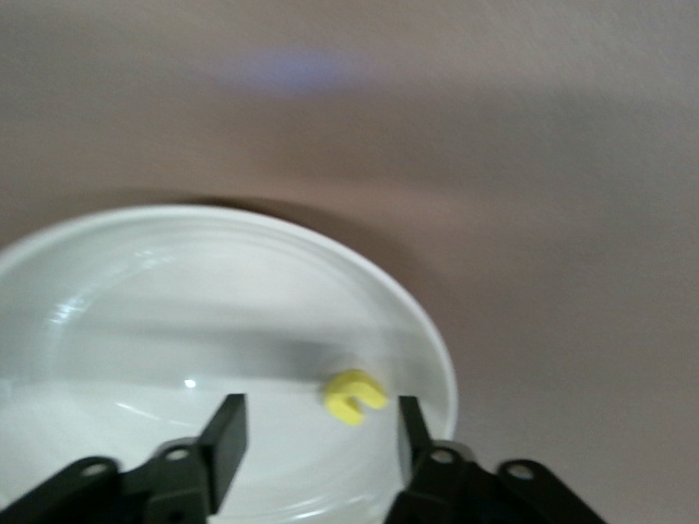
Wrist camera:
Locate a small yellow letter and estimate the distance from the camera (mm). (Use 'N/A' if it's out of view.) (355,396), 197 mm
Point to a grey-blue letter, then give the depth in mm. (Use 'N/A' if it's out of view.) N/A
